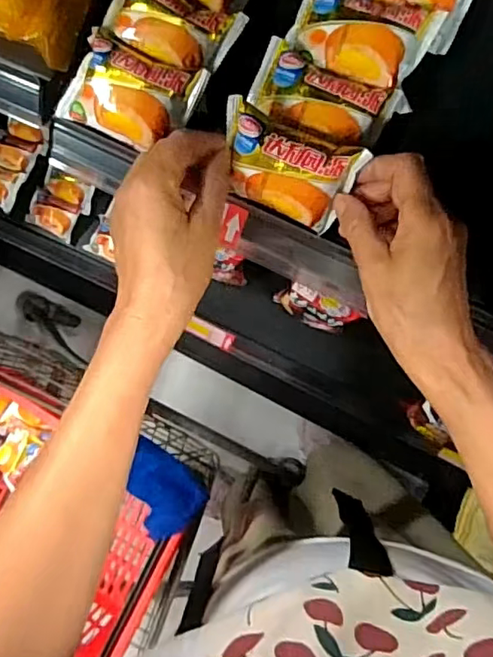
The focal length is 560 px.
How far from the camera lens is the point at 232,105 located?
36.8cm

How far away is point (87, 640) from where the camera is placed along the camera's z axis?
2.776ft

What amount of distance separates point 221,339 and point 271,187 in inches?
24.86

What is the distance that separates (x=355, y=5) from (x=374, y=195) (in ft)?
0.46

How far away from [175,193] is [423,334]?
6.88 inches

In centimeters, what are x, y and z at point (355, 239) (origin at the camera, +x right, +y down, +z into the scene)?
(7.1, -6.0, 37.0)

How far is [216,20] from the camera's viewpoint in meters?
0.39

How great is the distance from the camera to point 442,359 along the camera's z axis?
0.35 metres

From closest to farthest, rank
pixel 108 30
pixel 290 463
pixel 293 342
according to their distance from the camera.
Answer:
pixel 108 30
pixel 293 342
pixel 290 463

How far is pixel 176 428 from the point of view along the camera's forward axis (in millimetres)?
924

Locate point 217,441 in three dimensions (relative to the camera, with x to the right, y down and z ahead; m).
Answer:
(-0.056, 0.206, 1.084)

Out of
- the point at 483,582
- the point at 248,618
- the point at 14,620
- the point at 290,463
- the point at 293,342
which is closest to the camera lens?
the point at 14,620

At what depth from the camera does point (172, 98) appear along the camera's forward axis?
1.293 feet

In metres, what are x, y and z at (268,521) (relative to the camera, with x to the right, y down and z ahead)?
(0.025, 0.229, 0.714)

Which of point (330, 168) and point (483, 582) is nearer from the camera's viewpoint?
point (330, 168)

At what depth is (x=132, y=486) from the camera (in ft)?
2.24

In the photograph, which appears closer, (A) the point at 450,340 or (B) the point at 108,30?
(A) the point at 450,340

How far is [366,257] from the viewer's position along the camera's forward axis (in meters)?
0.36

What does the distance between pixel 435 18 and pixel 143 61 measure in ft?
0.70

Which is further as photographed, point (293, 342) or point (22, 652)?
point (293, 342)

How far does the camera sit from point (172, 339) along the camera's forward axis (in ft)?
1.15

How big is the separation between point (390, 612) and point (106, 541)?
0.581 ft

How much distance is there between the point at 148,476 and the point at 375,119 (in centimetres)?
46.5
